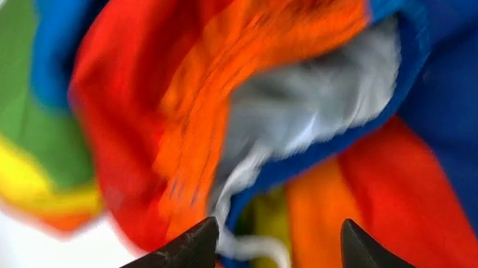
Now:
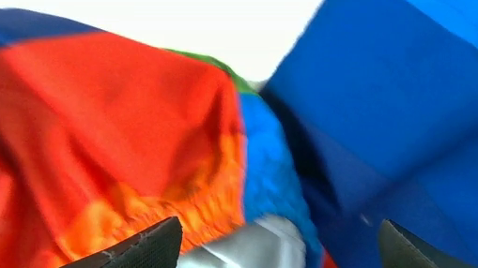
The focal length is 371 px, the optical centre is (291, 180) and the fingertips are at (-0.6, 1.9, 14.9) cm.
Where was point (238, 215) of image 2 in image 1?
[359, 21]
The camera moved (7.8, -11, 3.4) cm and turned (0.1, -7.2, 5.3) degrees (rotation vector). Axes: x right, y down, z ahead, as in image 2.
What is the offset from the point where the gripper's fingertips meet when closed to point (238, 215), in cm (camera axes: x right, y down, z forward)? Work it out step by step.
Same point in image 1: (359, 21)
Lens distortion: small
With the camera's turn undone = (359, 21) rotated by (-0.1, 7.2, -5.3) degrees = (393, 9)
Disparity in y = 9 - 215 = -206 px
Pixels from centre = 9 - 180 = -171 px
Depth = (focal length * move down - pixels from centre * move ahead) / disparity = (371 * (-11) - (-171) * 3.4) / (-206) = (-4081 - (-581.4)) / (-206) = -3499.6 / (-206) = 17.0 cm
Right of the camera = (x - centre x) * depth / focal length = (238 - 291) * 17.0 / 371 = -2.4 cm
Down from the camera = (y - centre y) * depth / focal length = (215 - 180) * 17.0 / 371 = 1.6 cm
From the fingertips = (right, down, depth) - fingertips = (-2.4, 1.6, 17.0) - (-0.6, 1.9, 14.9) = (-1.8, -0.3, 2.1) cm
Between the fingers? no
